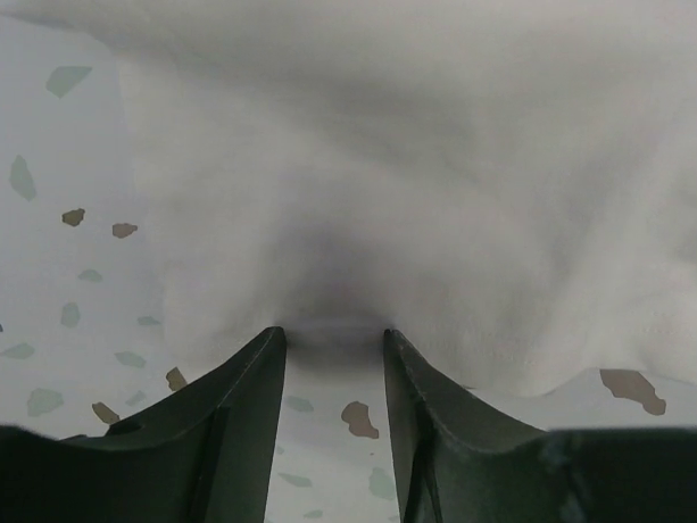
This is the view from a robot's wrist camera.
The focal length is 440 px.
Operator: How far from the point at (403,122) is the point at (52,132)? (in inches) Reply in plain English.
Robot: The direct distance between the point at (52,132) and the point at (403,122) works out to 4.1 inches.
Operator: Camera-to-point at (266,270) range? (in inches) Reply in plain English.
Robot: The distance between the camera and the point at (266,270) comes out to 5.7 inches.
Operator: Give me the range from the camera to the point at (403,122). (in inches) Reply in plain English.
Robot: The point at (403,122) is at a depth of 4.8 inches.
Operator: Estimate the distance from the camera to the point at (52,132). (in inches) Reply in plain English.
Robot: The point at (52,132) lies at roughly 5.2 inches from the camera.
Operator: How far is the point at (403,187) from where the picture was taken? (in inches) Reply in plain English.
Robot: From where the picture was taken, the point at (403,187) is about 5.1 inches away.
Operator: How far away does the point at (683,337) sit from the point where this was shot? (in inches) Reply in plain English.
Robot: The distance between the camera and the point at (683,337) comes out to 5.6 inches.
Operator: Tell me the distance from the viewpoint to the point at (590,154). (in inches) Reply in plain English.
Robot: Along the camera's viewing axis, the point at (590,154) is 4.8 inches out.
